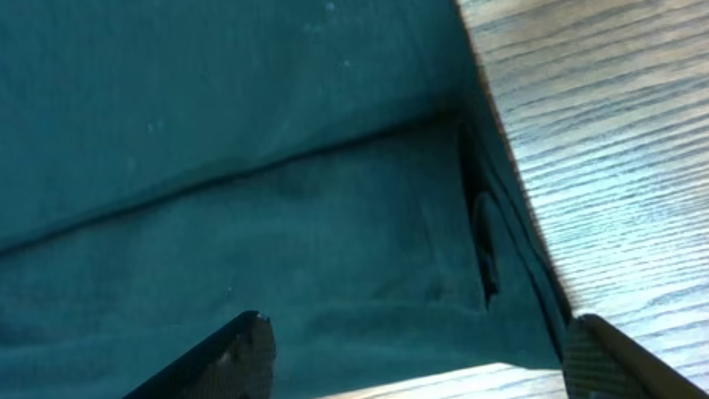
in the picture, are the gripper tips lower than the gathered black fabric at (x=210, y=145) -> Yes.
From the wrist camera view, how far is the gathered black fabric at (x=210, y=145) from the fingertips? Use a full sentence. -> Measured from the fingertips, the gathered black fabric at (x=210, y=145) is 15.8 centimeters away.
